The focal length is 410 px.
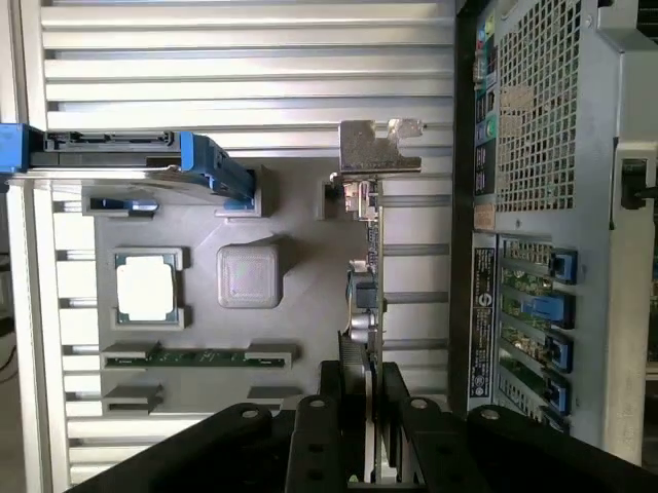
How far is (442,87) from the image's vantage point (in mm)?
320

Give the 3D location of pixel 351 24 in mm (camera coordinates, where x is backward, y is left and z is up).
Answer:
(-315, -18, 179)

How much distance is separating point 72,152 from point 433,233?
252mm

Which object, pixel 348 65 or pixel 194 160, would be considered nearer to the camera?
pixel 194 160

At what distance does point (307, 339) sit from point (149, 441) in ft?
0.531

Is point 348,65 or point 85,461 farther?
point 85,461

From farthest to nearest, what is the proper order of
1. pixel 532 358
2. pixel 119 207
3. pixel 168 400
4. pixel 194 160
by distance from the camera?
pixel 168 400
pixel 119 207
pixel 532 358
pixel 194 160

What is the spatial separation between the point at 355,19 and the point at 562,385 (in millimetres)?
290

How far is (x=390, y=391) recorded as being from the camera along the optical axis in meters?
0.123

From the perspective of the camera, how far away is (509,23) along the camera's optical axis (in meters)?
0.247

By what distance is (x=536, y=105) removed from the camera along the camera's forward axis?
216 mm

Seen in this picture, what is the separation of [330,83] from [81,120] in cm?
20.2

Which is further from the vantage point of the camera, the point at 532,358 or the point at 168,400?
the point at 168,400

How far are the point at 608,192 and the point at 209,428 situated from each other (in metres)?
0.167

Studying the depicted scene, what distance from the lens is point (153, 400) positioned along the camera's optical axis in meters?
0.319

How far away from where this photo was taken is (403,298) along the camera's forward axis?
1.089 feet

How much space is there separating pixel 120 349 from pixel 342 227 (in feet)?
0.641

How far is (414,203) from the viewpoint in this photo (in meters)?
0.327

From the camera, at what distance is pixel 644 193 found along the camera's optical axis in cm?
15.4

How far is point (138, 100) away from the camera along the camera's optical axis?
32.2cm

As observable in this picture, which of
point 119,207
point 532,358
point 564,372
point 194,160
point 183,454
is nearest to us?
point 183,454

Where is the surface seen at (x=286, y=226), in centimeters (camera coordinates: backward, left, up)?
(-32.4, 3.3, 2.0)

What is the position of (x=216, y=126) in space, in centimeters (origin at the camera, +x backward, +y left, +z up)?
(-32.4, 9.0, 10.0)
